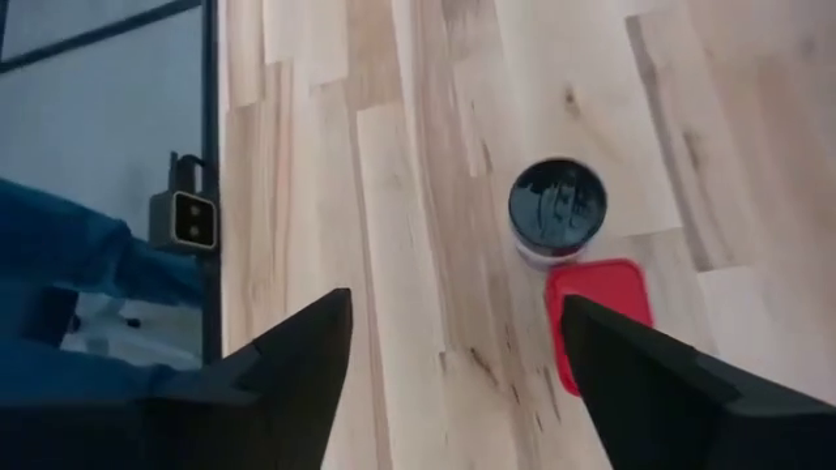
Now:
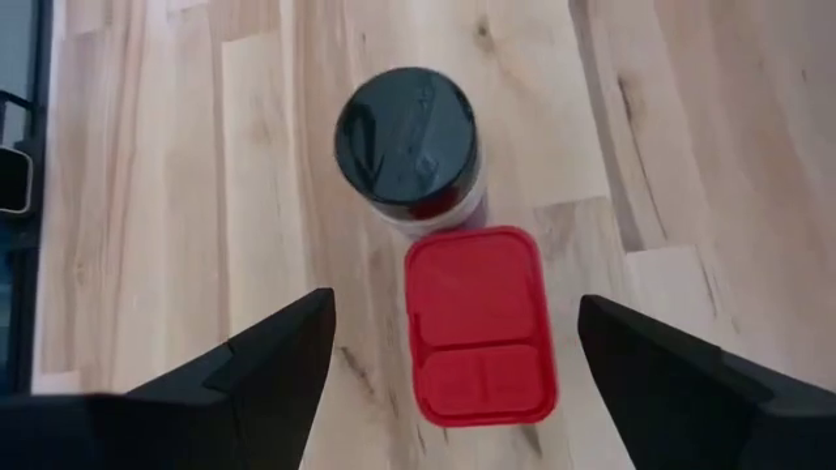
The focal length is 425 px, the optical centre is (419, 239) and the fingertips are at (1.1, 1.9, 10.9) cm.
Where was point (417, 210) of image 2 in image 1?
[559, 251]
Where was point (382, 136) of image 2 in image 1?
[543, 206]
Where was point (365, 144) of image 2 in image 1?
[532, 211]
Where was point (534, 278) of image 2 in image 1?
[643, 298]
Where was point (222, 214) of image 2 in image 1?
[366, 247]
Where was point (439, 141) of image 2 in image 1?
[581, 212]
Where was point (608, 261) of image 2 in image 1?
[682, 280]
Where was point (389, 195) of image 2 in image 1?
[546, 242]
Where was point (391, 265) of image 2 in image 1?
[505, 284]
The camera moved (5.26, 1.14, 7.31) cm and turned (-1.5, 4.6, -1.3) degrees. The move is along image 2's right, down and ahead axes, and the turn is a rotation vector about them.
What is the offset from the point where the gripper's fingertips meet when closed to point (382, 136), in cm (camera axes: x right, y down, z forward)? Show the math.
Same point in image 1: (543, 206)
Lens distortion: small
With the camera's turn undone = (543, 206) rotated by (1.5, -4.6, 1.3) degrees = (508, 198)
Disparity in x = 508 - 382 = 126 px
Pixels from centre = 508 - 419 = 89 px
Depth = (focal length * move right - pixels from centre * move ahead) / disparity = (425 * 5.26 - 89 * 7.31) / 126 = (2235.5 - 650.59) / 126 = 1584.91 / 126 = 12.6 cm
Right of the camera = (x - centre x) * depth / focal length = (382 - 419) * 12.6 / 425 = -1.1 cm
Down from the camera = (y - centre y) * depth / focal length = (136 - 239) * 12.6 / 425 = -3.1 cm
From the fingertips = (right, down, depth) - fingertips = (-1.1, -3.1, 12.6) - (1.1, 1.9, 10.9) = (-2.2, -5.0, 1.7) cm
Between the fingers? no
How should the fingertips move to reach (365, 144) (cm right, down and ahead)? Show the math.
Same point in image 1: (532, 211)
Lens distortion: small
With the camera's turn undone = (532, 211) rotated by (1.5, -4.6, 1.3) degrees = (497, 203)
Disparity in x = 497 - 365 = 132 px
Pixels from centre = 497 - 419 = 78 px
Depth = (focal length * move right - pixels from centre * move ahead) / disparity = (425 * 5.26 - 78 * 7.31) / 132 = (2235.5 - 570.18) / 132 = 1665.32 / 132 = 12.6 cm
Right of the camera = (x - centre x) * depth / focal length = (365 - 419) * 12.6 / 425 = -1.6 cm
Down from the camera = (y - centre y) * depth / focal length = (144 - 239) * 12.6 / 425 = -2.8 cm
From the fingertips = (right, down, depth) - fingertips = (-1.6, -2.8, 12.6) - (1.1, 1.9, 10.9) = (-2.7, -4.7, 1.7) cm
Between the fingers? no
